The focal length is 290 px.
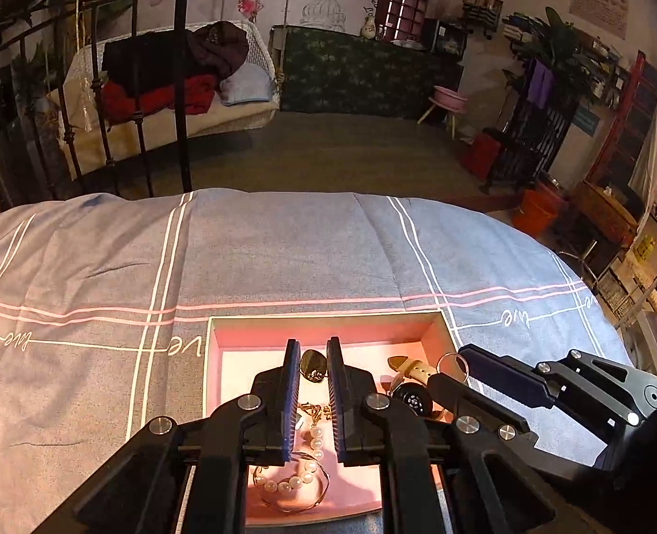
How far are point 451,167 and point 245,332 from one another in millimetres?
2100

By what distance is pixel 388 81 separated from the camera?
7.204 feet

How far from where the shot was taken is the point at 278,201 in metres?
0.403

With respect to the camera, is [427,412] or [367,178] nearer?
[427,412]

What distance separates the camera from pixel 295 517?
0.488ft

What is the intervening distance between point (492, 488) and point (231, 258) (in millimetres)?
310

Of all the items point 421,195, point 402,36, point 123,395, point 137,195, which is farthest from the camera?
point 402,36

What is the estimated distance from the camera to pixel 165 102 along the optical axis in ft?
3.289

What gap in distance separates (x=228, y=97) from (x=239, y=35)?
529mm

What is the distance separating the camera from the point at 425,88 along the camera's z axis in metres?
2.359

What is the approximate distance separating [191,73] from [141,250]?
1.254m

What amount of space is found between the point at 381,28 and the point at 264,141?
181.1 cm

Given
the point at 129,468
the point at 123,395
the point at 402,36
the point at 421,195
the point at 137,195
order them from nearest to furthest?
1. the point at 129,468
2. the point at 123,395
3. the point at 137,195
4. the point at 421,195
5. the point at 402,36

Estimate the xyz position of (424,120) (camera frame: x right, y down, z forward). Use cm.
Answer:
(98.0, -147.1, 256.1)

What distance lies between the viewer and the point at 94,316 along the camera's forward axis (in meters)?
0.232

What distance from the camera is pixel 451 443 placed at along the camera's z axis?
0.064m

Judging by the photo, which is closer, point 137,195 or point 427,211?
point 427,211

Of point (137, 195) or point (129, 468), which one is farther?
point (137, 195)

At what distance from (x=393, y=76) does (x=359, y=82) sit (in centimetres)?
36.0

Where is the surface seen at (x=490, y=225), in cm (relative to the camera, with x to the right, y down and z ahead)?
(28.1, -7.2, 44.6)

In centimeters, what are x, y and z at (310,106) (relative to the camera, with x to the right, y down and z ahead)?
(-13.3, -131.4, 213.4)

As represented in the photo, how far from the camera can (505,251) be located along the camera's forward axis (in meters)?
0.406

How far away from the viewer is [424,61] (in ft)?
7.108
